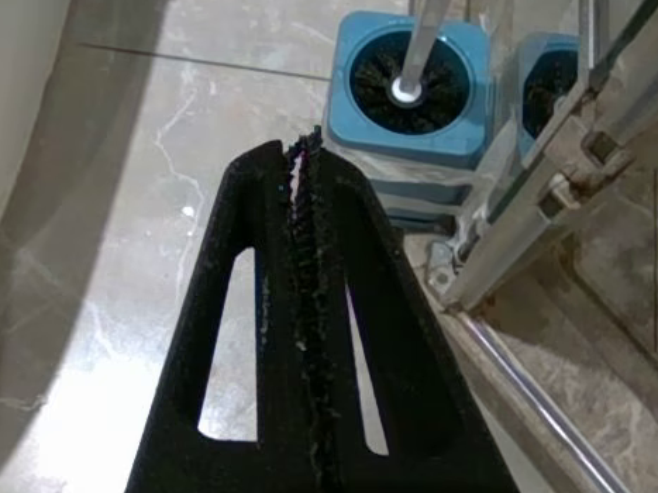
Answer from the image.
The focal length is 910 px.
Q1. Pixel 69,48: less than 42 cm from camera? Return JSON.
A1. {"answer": false}

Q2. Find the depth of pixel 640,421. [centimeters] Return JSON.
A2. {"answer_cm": 65.5}

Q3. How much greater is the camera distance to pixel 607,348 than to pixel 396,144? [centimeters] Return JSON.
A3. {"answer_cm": 10.0}

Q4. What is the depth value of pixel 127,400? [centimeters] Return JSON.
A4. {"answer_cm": 68.1}

